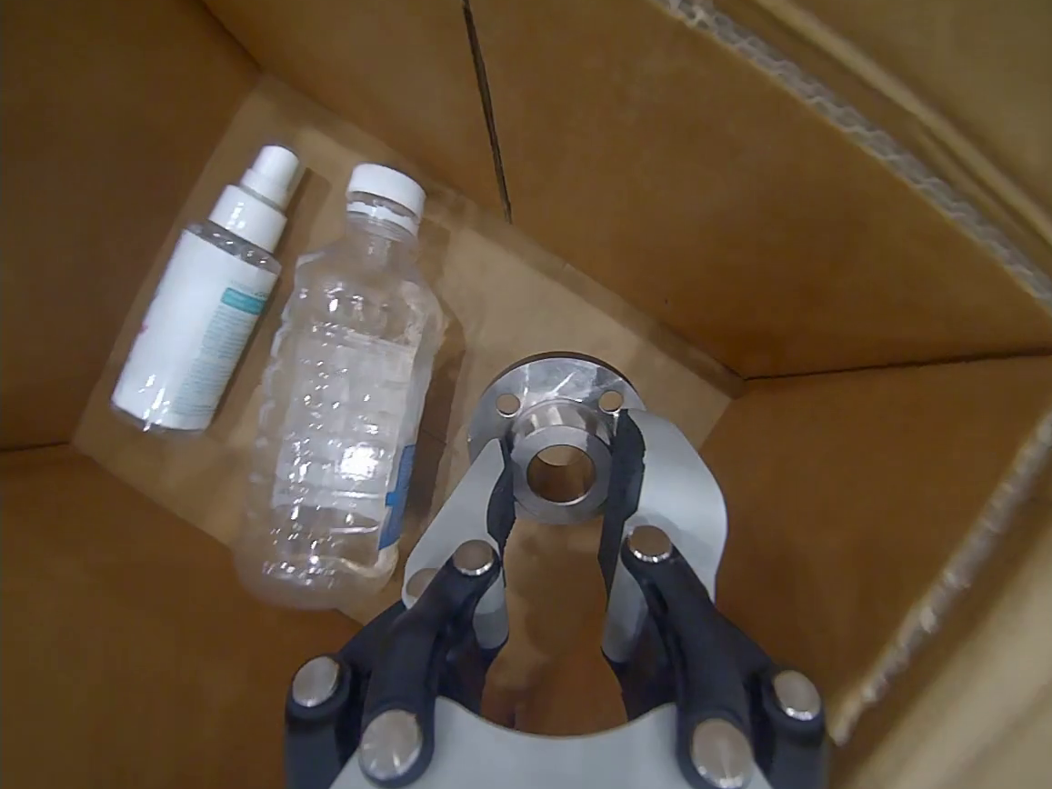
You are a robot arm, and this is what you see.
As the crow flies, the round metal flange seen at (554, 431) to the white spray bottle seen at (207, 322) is 17 cm.
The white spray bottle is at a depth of 18 cm.
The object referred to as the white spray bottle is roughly 14 cm long.
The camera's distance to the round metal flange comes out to 13 cm.
